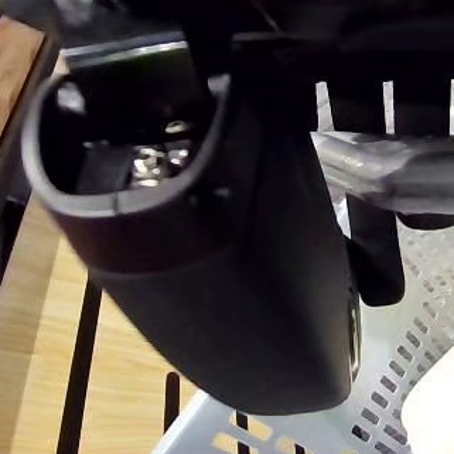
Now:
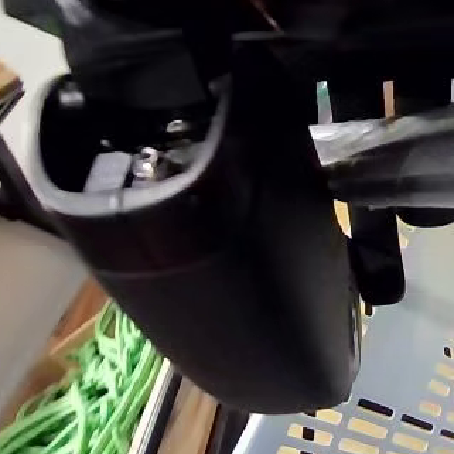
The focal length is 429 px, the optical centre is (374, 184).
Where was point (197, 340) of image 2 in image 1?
on the gripper
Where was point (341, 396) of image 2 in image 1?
on the gripper
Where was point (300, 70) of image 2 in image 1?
on the gripper
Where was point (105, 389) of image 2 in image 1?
out of view
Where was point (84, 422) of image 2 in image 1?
out of view
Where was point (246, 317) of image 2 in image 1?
on the gripper
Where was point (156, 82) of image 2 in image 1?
on the gripper
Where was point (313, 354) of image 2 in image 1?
on the gripper
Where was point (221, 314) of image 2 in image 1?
on the gripper
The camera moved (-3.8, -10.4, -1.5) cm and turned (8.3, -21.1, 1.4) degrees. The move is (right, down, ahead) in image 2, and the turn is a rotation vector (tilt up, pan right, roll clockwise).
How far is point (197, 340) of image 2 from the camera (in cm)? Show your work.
Same point in image 1: it moves with the camera, so can't triangulate
Depth ≈ 7.0 cm
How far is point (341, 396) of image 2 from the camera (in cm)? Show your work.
Same point in image 1: it moves with the camera, so can't triangulate
Depth ≈ 9.4 cm
